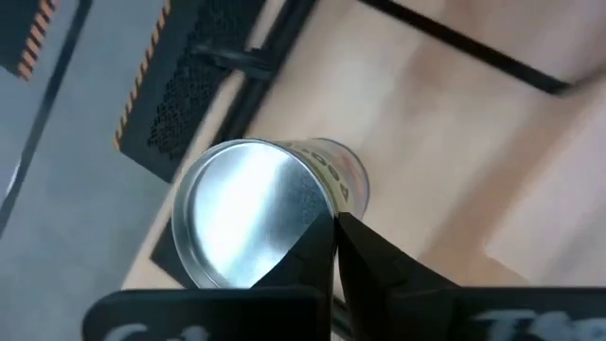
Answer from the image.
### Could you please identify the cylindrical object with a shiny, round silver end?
A can

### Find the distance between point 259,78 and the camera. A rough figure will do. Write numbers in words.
ten inches

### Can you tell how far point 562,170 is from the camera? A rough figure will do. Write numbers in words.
nine inches

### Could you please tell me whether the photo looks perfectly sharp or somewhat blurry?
Somewhat blurry

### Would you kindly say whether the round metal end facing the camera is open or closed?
Closed

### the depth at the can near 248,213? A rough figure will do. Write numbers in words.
five inches

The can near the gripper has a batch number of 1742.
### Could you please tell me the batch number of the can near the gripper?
The can's batch number is 1742.

